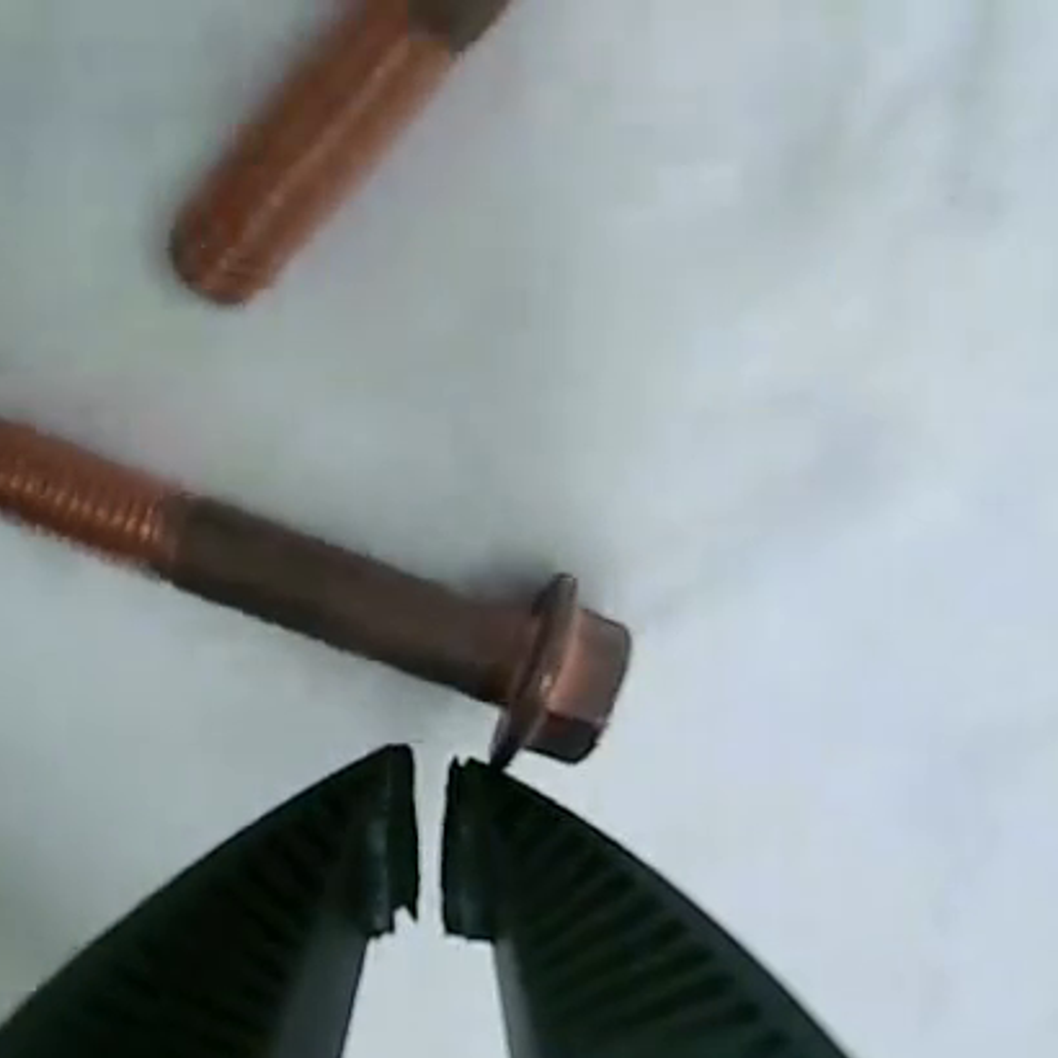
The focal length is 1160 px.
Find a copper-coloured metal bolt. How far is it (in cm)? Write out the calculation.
Location: (383, 63)
Edge pixels: (281, 85), (373, 165)
Span in pixels = √((373 - 281)² + (165 - 85)²) = 122 px
True span ≈ 1.1 cm
Distance = focal length × true span / span in pixels = 1160 × 1.1 / 122 = 10.5 cm
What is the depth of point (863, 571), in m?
0.127
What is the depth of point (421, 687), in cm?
14.3
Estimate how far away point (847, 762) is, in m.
0.139
